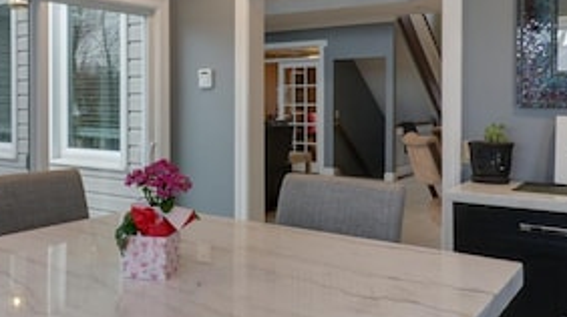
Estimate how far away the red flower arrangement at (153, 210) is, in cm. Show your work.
Edges: (174, 163), (118, 248)
True size ≈ 26.4 cm
Size in the image = √((174 − 118)² + (248 − 163)²) = 102 px
Focal length ≈ 610 px
Depth = focal length × true size ÷ size in the image = 610 × 26.4 ÷ 102 = 157.9 cm
